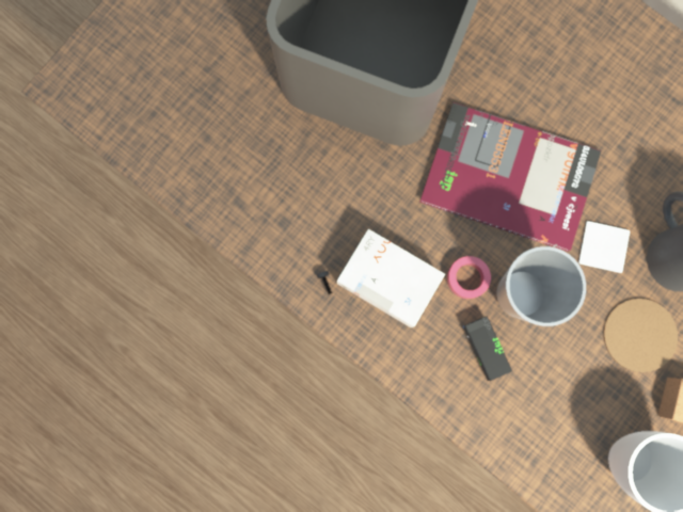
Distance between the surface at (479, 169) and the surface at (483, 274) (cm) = 13
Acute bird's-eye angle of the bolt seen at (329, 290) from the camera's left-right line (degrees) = 69
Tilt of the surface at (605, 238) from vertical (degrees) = 90
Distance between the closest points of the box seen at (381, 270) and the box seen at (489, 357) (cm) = 5
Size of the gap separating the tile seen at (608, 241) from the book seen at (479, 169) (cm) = 1
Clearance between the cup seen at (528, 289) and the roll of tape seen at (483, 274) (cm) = 1
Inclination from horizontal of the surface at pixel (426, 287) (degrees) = 0
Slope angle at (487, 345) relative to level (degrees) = 0
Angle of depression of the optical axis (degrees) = 83
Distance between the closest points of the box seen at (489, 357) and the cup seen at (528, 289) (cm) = 2
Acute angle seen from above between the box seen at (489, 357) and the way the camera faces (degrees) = 23
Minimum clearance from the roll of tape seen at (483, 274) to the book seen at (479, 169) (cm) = 4
